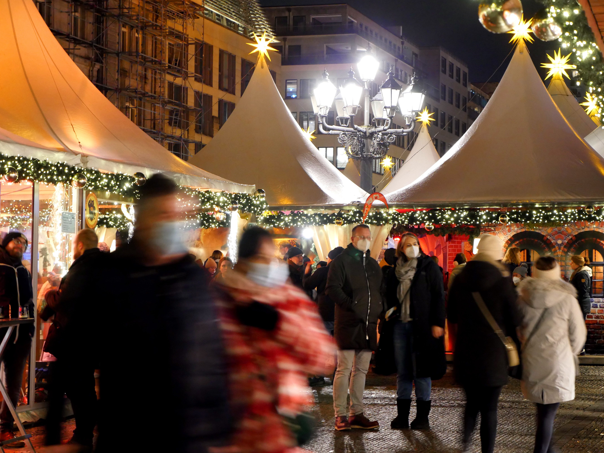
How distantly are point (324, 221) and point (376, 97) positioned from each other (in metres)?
4.08

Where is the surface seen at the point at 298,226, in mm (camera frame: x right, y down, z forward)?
(-81, -3, 18187)

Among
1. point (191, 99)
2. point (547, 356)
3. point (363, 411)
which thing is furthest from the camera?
point (191, 99)

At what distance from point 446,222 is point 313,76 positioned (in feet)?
159

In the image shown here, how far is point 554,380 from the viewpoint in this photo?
5.81 metres

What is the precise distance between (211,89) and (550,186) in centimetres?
3153

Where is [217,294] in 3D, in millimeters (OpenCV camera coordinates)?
(-428, 344, 4111)

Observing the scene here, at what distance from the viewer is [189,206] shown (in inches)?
138

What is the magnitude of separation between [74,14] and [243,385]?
1271 inches

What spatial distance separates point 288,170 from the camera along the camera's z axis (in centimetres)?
1815

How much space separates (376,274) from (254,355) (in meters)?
4.31

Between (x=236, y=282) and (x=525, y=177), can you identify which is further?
(x=525, y=177)

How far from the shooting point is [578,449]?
23.8 ft

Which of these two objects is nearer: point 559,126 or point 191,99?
point 559,126

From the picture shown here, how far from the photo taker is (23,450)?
736cm

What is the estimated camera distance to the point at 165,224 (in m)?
2.85

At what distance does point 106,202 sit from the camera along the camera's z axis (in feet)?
48.8

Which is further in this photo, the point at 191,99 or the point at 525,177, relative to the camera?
the point at 191,99

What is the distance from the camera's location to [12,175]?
9060mm

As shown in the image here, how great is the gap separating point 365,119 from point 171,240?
11894 millimetres

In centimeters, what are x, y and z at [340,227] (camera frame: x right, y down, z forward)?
(85, 2, 1818)

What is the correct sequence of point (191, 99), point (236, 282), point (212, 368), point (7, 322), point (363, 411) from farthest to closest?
point (191, 99) → point (363, 411) → point (7, 322) → point (236, 282) → point (212, 368)

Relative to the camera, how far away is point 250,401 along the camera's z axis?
3747mm
